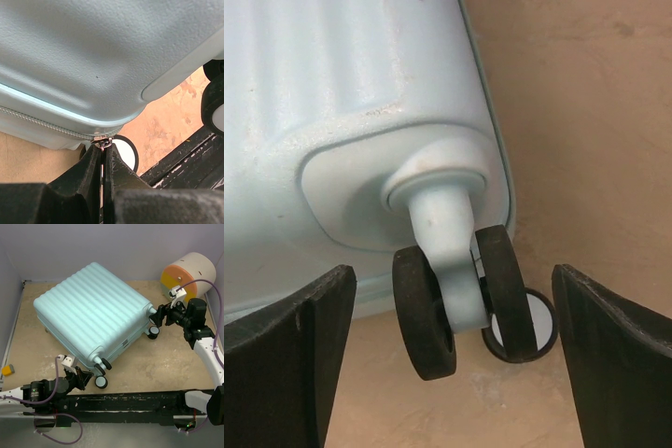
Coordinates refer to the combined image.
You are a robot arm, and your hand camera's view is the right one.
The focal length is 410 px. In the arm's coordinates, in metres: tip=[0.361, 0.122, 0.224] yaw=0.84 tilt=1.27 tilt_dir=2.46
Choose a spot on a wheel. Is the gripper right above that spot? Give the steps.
Wheel: pixel (426, 313)
Going straight down, the gripper lands at: (452, 272)
Offset right in the picture: about -0.009 m
Offset up in the picture: about -0.015 m
Picture right, in the arm's axes = (cos(yaw), sin(yaw)) = (cos(0.84), sin(0.84)) = (0.667, 0.745)
Picture up, in the arm's axes = (-sin(yaw), cos(yaw)) = (-0.745, 0.667)
Move = offset right * picture right + offset up * picture up = -0.009 * (0.667, 0.745) + (-0.015) * (-0.745, 0.667) = (0.005, -0.017) m
Goal = tip + move = (0.361, 0.122) + (0.005, -0.017) = (0.366, 0.105) m
Length of the move = sqrt(0.005^2 + (-0.017)^2) = 0.018 m
Lined up (within 0.02 m)? 0.018 < 0.02, so yes
